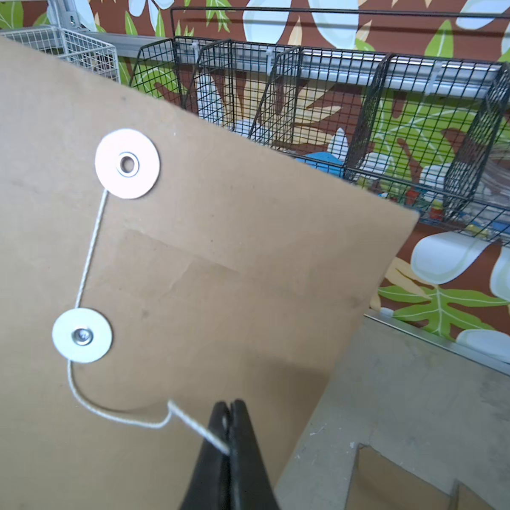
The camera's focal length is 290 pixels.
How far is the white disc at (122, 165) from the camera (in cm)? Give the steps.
Actual size ≈ 2.6 cm
Opposite edges: (98, 178), (156, 149)
Size in the image = sqrt((156 - 98)^2 + (178 - 149)^2) = 65 px
Distance = focal length * actual size / size in the image = 290 * 2.6 / 65 = 11.6 cm
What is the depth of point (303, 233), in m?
0.121
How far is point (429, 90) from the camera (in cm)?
33.7
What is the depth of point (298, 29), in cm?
39.8
